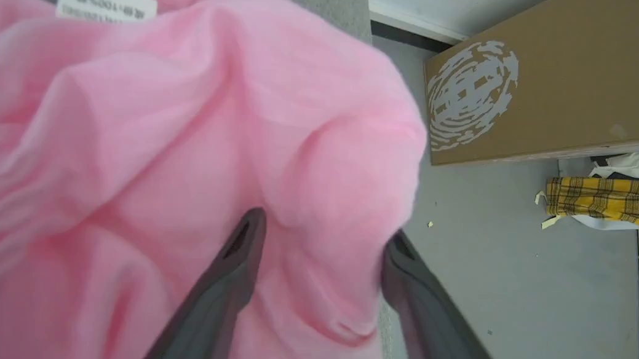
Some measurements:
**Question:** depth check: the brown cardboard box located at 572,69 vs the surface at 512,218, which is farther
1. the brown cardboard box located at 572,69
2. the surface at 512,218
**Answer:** 2.

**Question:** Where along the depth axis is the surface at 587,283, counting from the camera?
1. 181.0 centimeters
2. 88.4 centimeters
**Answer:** 2.

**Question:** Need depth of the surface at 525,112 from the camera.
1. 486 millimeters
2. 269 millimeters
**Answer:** 1.

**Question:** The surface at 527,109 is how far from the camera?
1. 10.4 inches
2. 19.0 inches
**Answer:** 2.

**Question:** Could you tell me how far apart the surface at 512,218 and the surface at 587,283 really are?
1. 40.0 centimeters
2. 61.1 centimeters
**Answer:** 1.

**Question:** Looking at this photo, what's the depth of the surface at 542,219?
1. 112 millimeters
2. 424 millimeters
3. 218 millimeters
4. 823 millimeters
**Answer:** 4.

